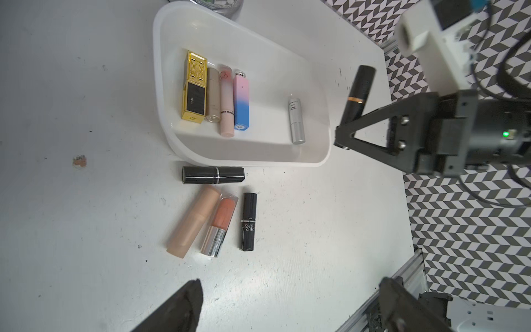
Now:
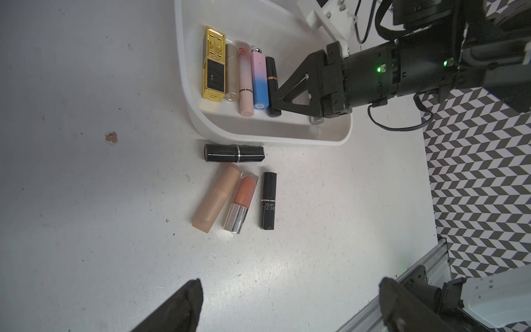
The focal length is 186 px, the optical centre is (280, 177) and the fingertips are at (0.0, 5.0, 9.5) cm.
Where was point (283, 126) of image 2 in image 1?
[264, 145]
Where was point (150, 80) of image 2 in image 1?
[125, 102]
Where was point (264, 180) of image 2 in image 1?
[244, 200]
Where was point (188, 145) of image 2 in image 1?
[165, 167]
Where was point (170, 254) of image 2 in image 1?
[142, 282]
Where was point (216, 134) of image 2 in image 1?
[193, 159]
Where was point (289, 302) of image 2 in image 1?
[269, 323]
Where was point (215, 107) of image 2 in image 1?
[194, 128]
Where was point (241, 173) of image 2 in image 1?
[220, 194]
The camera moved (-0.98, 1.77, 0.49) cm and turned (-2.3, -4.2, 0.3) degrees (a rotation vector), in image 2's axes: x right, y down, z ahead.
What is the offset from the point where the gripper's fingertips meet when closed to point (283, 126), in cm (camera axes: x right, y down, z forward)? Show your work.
Match in image 1: (264, 145)
Lens distortion: small
Corrected for the turn = (264, 145) rotated by (2.3, 4.2, -0.3) degrees = (277, 137)
Parallax in y = 137 - 126 = 11 px
Pixels from centre = 137 - 177 = -40 px
Depth = (focal length * move down - pixels from centre * move ahead) / parallax = (186 * 1.77 - (-40) * 0.49) / 11 = (329.22 - (-19.6)) / 11 = 348.82 / 11 = 31.7 cm
Right of the camera ~ 0.6 cm
Down from the camera ~ -8.3 cm
Offset = (right, down, depth) - fingertips = (0.6, -8.3, 31.7) - (0.0, 5.0, 9.5) = (0.6, -13.3, 22.2) cm
Between the fingers? no
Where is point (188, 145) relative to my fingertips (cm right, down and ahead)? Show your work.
Match in image 1: (165, 167)
Lens distortion: small, but non-square pixels can throw off triangulation
Estimated depth ~ 23.3 cm
Right of the camera ~ -11.6 cm
Down from the camera ~ -3.8 cm
Offset = (right, down, depth) - fingertips = (-11.6, -3.8, 23.3) - (0.0, 5.0, 9.5) = (-11.6, -8.8, 13.8) cm
Between the fingers? no
